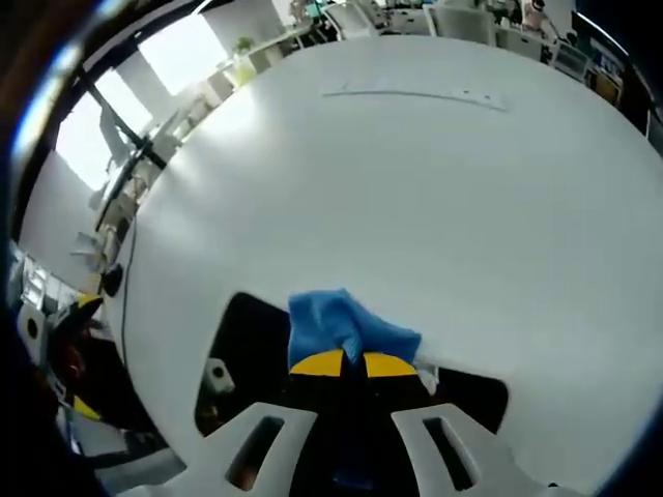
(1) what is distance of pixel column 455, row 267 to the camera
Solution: 0.140 metres.
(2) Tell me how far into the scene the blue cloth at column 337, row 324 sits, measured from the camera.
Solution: 0.115 metres.
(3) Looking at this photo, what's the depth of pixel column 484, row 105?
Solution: 0.205 metres.
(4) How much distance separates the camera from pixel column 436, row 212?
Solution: 0.161 metres.
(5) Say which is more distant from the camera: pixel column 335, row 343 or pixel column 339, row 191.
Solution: Pixel column 339, row 191.
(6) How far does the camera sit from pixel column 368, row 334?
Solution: 0.109 metres.
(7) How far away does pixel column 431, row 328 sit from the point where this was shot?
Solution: 0.129 metres.
